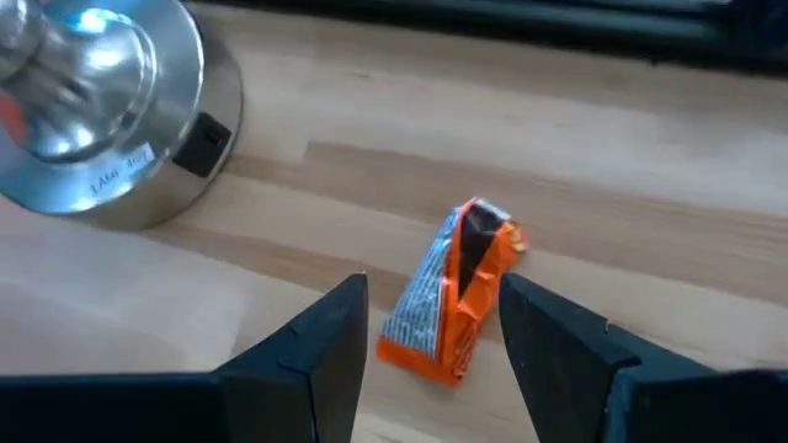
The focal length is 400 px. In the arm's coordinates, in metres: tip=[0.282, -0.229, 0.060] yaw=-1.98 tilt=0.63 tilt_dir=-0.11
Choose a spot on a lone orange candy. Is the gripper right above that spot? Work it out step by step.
Lone orange candy: pixel (450, 295)
Spot straight below the gripper: (457, 299)
Offset right in the image ≈ -0.003 m
Offset up in the image ≈ 0.002 m
Image right, in the arm's axes = (cos(yaw), sin(yaw)) = (cos(-1.98), sin(-1.98)) = (-0.398, -0.917)
Image up, in the arm's axes = (-sin(yaw), cos(yaw)) = (0.917, -0.398)
Move = offset right × image right + offset up × image up = -0.003 × (-0.398, -0.917) + 0.002 × (0.917, -0.398) = (0.003, 0.002) m
Goal = tip + move = (0.282, -0.229) + (0.003, 0.002) = (0.285, -0.227) m
Length of the move = √(0.003² + 0.002²) = 0.004 m
Lined up (within 0.02 m)? 0.004 < 0.02, so yes
